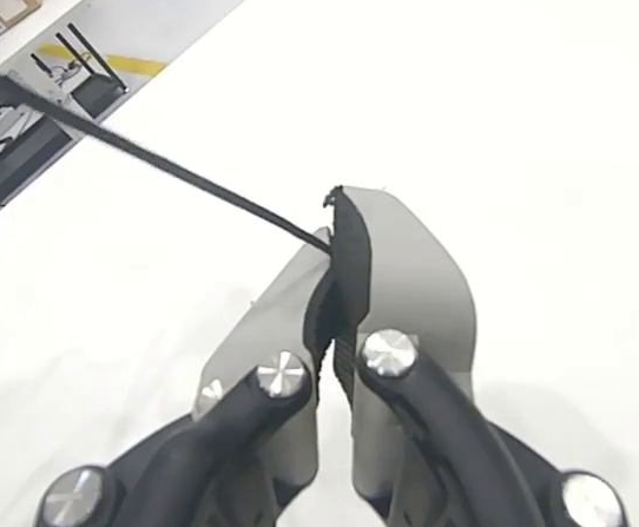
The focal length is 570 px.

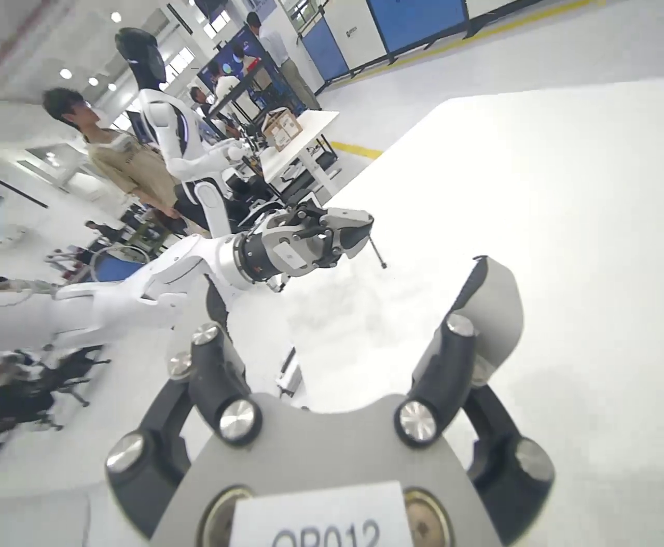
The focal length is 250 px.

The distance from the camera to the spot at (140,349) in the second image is 2777 millimeters.
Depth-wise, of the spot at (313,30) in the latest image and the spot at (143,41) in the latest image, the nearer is the spot at (143,41) in the latest image.
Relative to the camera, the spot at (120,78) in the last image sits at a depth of 3950 millimeters.
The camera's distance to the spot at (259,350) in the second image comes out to 1666 millimeters.
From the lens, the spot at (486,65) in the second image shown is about 1708 millimeters away.
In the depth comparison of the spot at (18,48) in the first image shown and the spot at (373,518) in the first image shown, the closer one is the spot at (373,518) in the first image shown.
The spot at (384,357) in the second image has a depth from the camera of 275 millimeters.
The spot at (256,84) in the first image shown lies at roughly 422 millimeters from the camera.
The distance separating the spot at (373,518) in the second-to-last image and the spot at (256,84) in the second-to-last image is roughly 338 millimeters.
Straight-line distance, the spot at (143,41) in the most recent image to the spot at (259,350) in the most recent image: 1940 millimeters.
